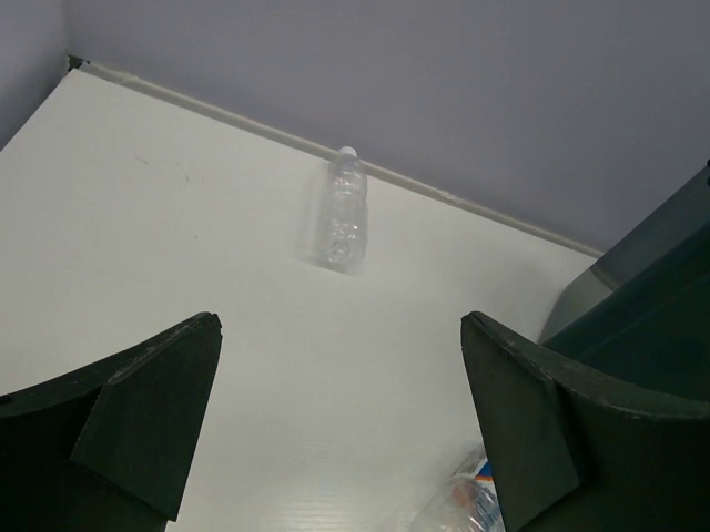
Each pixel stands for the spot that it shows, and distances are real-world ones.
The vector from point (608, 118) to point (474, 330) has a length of 27.1 inches.
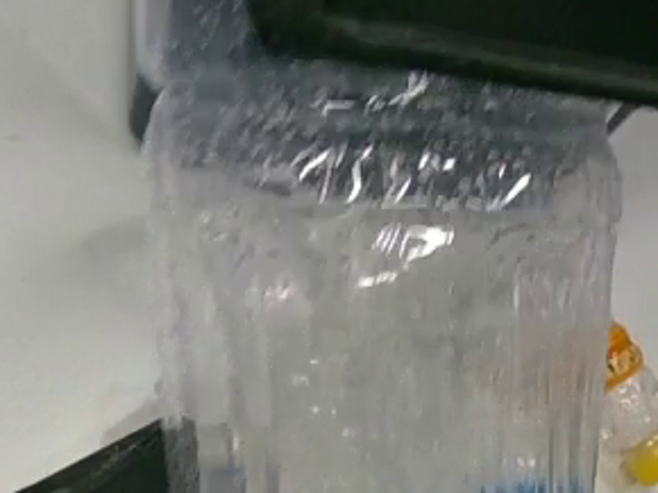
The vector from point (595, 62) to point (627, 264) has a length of 20.3 inches.
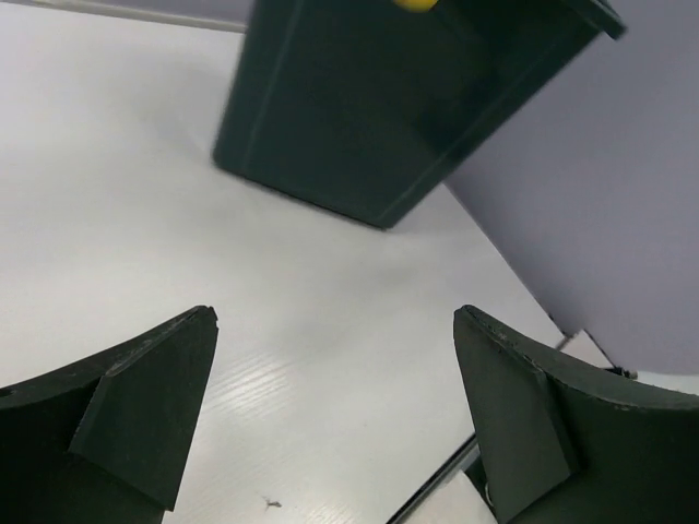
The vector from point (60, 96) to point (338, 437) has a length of 18.2 inches.
